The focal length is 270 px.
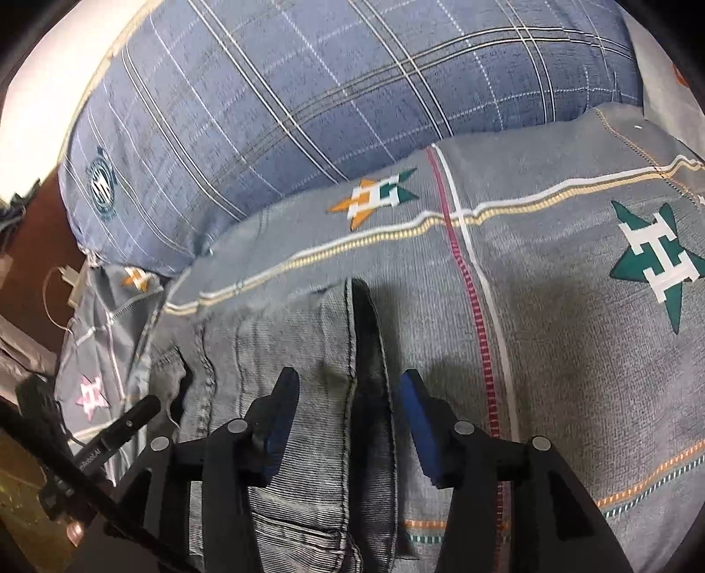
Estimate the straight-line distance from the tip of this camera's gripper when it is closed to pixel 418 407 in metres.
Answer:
0.043

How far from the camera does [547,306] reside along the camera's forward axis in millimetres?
127

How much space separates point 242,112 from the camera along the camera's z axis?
26.5 cm

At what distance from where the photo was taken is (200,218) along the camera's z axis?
1.258 ft

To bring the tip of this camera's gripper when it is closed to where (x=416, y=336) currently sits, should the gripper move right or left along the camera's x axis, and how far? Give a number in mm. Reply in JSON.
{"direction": "right", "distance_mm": 38}

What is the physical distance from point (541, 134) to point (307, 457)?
356 millimetres

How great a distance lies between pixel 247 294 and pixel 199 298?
0.137 metres

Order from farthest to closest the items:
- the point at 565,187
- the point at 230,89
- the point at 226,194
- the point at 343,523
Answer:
the point at 226,194, the point at 230,89, the point at 565,187, the point at 343,523

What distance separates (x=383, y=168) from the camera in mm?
314

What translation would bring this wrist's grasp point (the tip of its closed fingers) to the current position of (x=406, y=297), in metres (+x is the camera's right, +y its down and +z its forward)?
(0.036, -0.039, 0.051)

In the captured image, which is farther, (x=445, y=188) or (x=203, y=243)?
(x=203, y=243)

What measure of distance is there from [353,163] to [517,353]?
0.978 feet

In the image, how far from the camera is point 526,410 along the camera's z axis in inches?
4.33

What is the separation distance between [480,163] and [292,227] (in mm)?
219

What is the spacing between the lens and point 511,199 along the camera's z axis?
7.06 inches

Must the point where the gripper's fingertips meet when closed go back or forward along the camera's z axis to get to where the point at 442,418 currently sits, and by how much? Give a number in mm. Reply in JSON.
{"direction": "back", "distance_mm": 45}

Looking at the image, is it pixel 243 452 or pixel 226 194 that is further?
pixel 226 194

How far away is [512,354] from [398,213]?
0.150 m

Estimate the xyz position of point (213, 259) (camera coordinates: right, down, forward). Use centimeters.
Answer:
(-22.9, -6.9, 40.6)

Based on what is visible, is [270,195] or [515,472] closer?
[515,472]

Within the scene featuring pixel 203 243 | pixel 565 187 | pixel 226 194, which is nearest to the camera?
pixel 565 187

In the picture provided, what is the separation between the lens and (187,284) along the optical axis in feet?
1.395

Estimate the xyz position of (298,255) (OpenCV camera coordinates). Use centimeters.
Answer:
(-5.3, -4.6, 27.0)

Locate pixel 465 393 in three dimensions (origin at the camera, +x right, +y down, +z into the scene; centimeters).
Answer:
(6.1, 4.9, 12.9)

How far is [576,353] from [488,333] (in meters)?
0.055

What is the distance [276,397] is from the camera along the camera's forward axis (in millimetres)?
97

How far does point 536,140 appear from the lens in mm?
196
